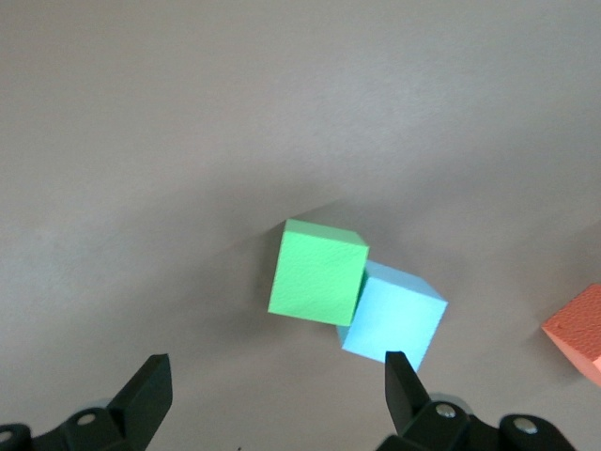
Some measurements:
Q: A horizontal scan of the image sees the blue cube located at (x=399, y=312) before the red block located at (x=575, y=328). At which edge, left or right, does the scan finish?
A: right
Q: If the photo were a map with north at the top, would the red block located at (x=575, y=328) be south of the green block located at (x=322, y=258)?
A: yes
Q: Looking from the camera, should the label 'the green block located at (x=322, y=258) is on the left of the red block located at (x=575, y=328)' be rejected?
A: no
Q: In a 1x2 grid whose cells are indexed by increasing x, which cell contains the blue cube located at (x=399, y=312), column 1 or column 0?
A: column 1
